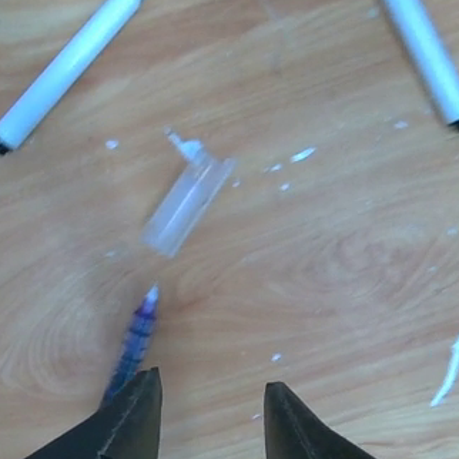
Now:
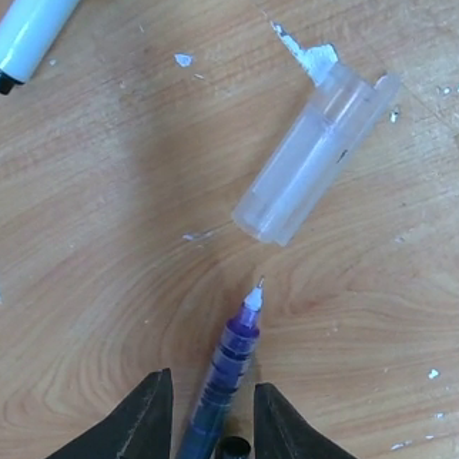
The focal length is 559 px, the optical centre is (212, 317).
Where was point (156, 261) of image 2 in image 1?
[88, 270]
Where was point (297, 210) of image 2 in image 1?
[177, 234]
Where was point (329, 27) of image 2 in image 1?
[196, 131]
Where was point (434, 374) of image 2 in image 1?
[276, 357]
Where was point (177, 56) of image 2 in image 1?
[108, 142]
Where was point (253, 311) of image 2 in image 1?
[151, 303]
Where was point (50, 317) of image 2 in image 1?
[11, 309]
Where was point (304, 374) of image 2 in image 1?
[188, 356]
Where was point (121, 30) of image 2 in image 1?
[75, 126]
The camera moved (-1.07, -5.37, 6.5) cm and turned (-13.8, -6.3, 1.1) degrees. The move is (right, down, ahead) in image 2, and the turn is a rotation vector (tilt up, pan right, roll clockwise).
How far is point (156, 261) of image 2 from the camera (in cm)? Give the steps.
Match in image 1: (88, 270)
Lens distortion: small
With the camera's turn undone = (88, 270) rotated by (13.8, 6.3, -1.1) degrees = (145, 133)
Disparity in y = 133 - 261 = -128 px
Pixels from centre = 133 - 317 = -184 px
Depth = (focal length * move down - pixels from centre * move ahead) / disparity = (559 * (-5.37) - (-184) * 6.5) / (-128) = (-3001.83 - (-1196)) / (-128) = -1805.83 / (-128) = 14.1 cm
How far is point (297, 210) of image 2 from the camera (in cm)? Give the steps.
Match in image 1: (177, 234)
Lens distortion: small
With the camera's turn undone = (177, 234) rotated by (13.8, 6.3, -1.1) degrees = (235, 89)
Disparity in y = 89 - 210 = -121 px
Pixels from centre = 89 - 317 = -228 px
Depth = (focal length * move down - pixels from centre * move ahead) / disparity = (559 * (-5.37) - (-228) * 6.5) / (-121) = (-3001.83 - (-1482)) / (-121) = -1519.83 / (-121) = 12.6 cm
